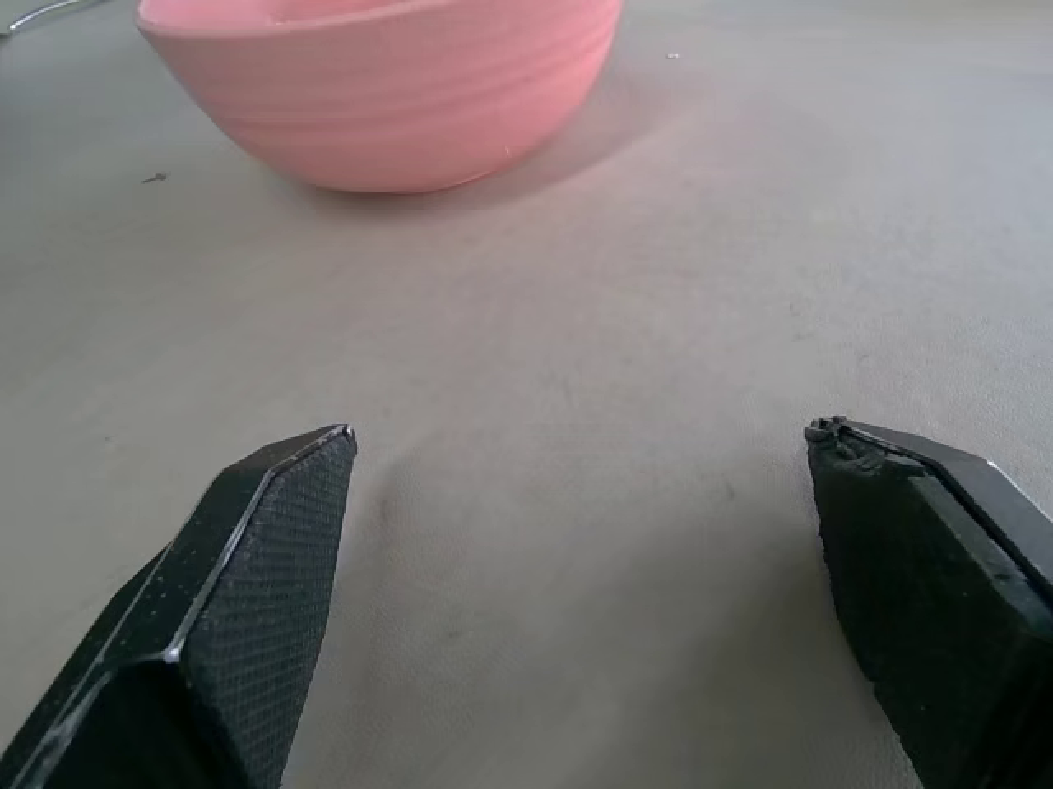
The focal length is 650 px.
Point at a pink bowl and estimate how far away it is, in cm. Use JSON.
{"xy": [352, 94], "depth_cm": 14.5}
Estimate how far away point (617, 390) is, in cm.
12.5
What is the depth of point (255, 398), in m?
0.140
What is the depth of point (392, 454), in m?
0.122
